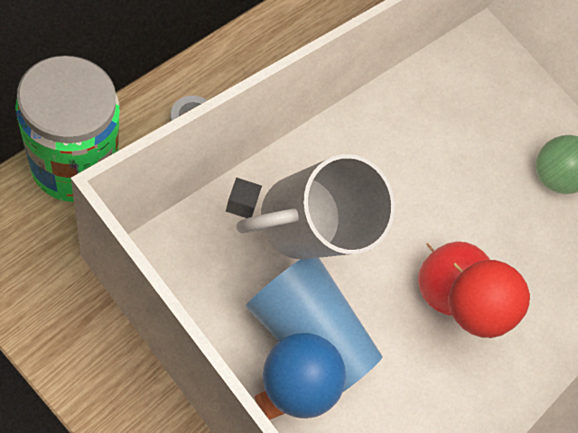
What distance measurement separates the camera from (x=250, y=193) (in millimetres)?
509

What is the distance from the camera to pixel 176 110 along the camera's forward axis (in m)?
0.660

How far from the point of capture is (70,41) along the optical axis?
1.068 meters

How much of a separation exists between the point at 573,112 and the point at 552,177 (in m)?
0.143

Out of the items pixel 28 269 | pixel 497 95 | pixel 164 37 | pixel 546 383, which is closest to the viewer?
pixel 28 269

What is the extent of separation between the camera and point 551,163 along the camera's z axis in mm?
716

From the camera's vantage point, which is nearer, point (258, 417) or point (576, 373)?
point (258, 417)

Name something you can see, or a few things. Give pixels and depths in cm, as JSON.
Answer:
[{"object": "cup", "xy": [317, 314], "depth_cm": 55.4}, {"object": "mug", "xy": [334, 206], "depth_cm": 57.7}]

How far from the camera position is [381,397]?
2.029 feet

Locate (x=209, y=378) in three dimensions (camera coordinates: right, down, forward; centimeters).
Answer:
(-5.5, 11.2, 45.4)

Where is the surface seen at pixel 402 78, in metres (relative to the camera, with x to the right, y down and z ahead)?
(0.133, -0.162, 0.767)

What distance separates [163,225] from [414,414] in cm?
29.9

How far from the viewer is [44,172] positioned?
56.4 cm

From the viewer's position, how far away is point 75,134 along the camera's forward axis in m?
0.505

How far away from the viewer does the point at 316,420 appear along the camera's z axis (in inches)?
23.44

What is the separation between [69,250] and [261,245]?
0.588ft

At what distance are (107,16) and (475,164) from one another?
67.4 centimetres

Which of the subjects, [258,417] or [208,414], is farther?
[208,414]
